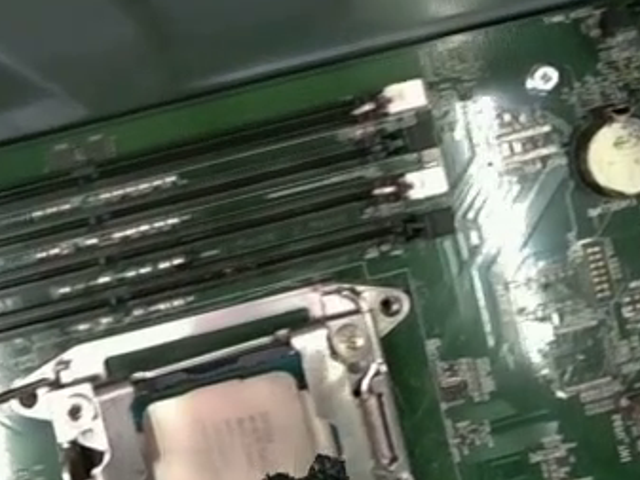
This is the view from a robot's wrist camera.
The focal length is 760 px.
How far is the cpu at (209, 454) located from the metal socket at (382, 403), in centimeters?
about 4.5 centimeters
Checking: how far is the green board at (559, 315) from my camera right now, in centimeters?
about 20.2 centimeters
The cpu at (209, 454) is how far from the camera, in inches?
about 7.3 inches
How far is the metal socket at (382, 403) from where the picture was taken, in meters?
about 0.191 meters
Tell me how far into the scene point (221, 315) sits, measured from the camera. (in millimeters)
about 189 millimeters
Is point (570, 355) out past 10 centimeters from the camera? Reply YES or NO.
YES
